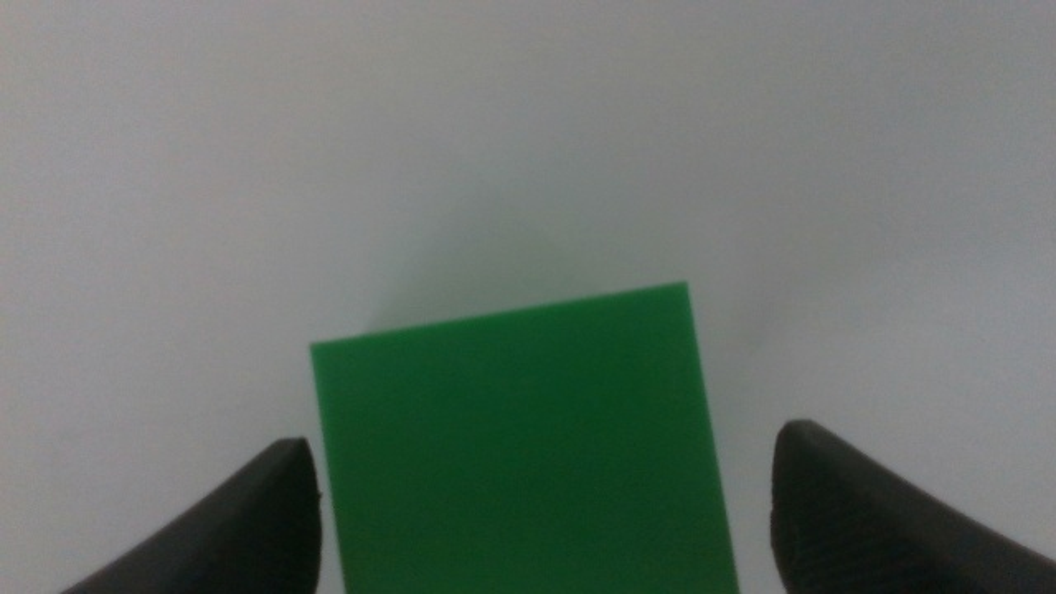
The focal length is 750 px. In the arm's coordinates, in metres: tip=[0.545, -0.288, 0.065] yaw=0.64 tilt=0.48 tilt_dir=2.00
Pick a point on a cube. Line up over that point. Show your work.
Cube: at (520, 446)
Where the gripper would land: (559, 480)
Gap right in the image ≈ -0.007 m
Gap up in the image ≈ 0.008 m
Image right, in the arm's axes = (cos(yaw), sin(yaw)) = (cos(0.64), sin(0.64)) = (0.802, 0.597)
Image up, in the arm's axes = (-sin(yaw), cos(yaw)) = (-0.597, 0.802)
Move = gap right * image right + gap up * image up = -0.007 * (0.802, 0.597) + 0.008 * (-0.597, 0.802) = (-0.010, 0.002) m
New position = tip + move = (0.545, -0.288) + (-0.010, 0.002) = (0.535, -0.286) m
Length of the move = sqrt((-0.010)^2 + 0.002^2) = 0.010 m
Lined up before the move (within 0.02 m)? 0.010 < 0.02, so yes
